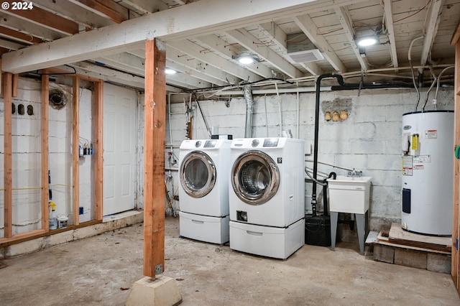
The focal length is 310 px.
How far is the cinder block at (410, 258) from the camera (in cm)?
337.1
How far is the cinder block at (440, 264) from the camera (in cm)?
322.1
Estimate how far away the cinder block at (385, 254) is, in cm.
350.4
